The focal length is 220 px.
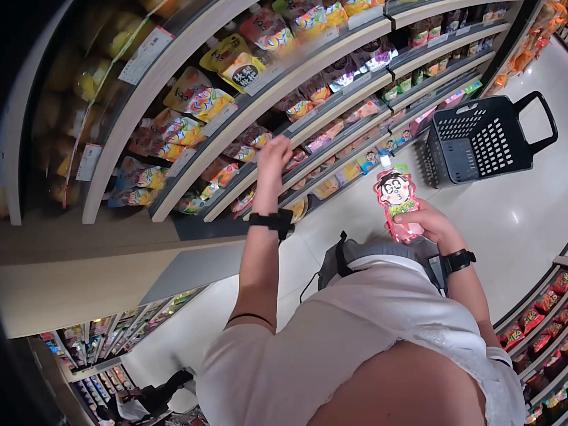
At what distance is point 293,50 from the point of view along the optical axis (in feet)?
1.147

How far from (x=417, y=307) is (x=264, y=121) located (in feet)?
2.088

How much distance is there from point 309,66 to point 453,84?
3.285 feet

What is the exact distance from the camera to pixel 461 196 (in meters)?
1.036

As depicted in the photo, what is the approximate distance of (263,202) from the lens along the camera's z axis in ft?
1.450

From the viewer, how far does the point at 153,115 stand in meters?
0.327

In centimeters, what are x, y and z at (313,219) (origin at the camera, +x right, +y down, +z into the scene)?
(19.2, 4.4, 140.0)

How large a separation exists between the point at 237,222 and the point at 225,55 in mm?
749

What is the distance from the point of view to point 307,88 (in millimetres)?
504

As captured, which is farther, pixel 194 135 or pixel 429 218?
pixel 194 135

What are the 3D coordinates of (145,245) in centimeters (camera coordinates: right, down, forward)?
(-46.3, 10.1, 61.0)

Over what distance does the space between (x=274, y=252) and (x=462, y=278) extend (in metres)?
0.381

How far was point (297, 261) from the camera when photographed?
153.0cm

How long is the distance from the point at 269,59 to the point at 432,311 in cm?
50.2

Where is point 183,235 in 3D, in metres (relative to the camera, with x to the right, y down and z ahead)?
(-0.382, 0.081, 0.763)

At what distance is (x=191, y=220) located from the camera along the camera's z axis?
2.458 ft

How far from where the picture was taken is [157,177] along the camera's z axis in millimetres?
477

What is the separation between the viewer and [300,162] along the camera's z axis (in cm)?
82.5

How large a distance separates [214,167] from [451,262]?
64.0cm
